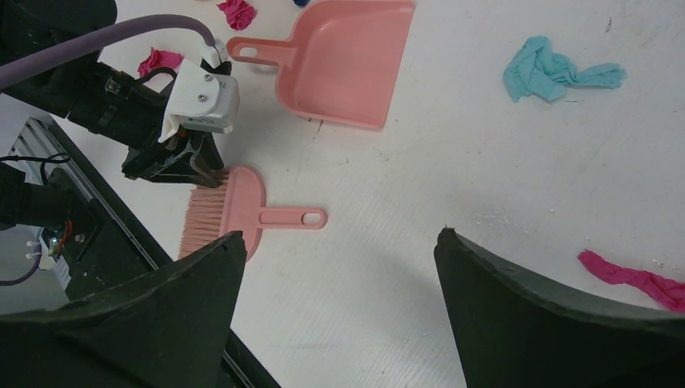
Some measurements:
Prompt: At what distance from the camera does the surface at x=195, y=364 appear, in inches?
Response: 4.0 inches.

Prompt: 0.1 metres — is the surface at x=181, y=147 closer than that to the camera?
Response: Nope.

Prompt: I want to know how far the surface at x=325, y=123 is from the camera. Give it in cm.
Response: 37.8 centimetres.

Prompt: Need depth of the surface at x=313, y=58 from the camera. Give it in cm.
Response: 40.7 centimetres.

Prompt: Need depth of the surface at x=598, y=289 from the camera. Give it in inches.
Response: 9.5 inches.

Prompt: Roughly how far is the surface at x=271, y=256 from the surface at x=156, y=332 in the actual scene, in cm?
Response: 29.2 centimetres.

